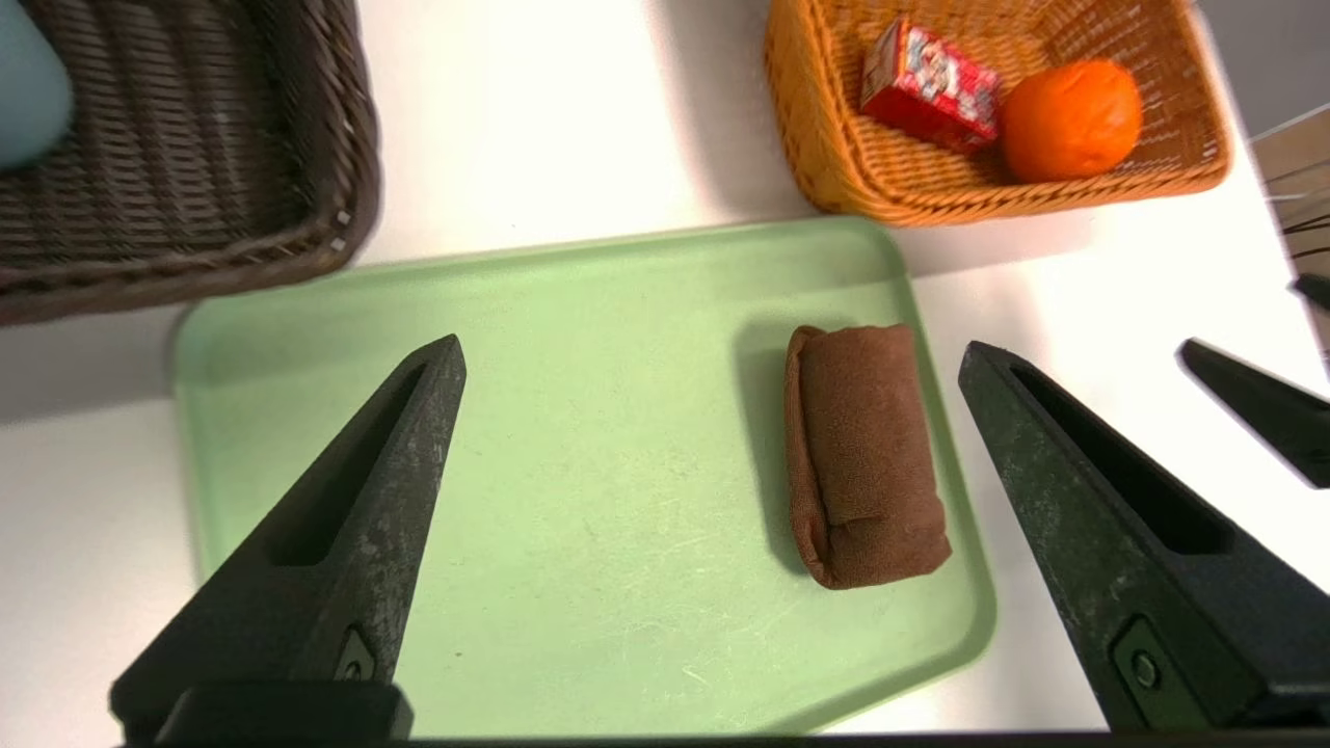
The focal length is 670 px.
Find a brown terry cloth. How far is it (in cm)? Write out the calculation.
Position in the image: (866, 507)
Edges: (835, 332), (879, 583)
Size in the image = √((879 - 835)² + (583 - 332)²) = 255 px
Real size ≈ 12.4 cm
Distance = focal length × real size / size in the image = 670 × 12.4 / 255 = 32.6 cm
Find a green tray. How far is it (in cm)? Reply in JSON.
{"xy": [626, 614], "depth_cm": 32.9}
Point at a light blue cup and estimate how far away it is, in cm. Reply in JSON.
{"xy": [34, 79], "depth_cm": 24.8}
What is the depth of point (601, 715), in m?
0.32
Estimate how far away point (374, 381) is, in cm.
31.5
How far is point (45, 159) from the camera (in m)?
0.28
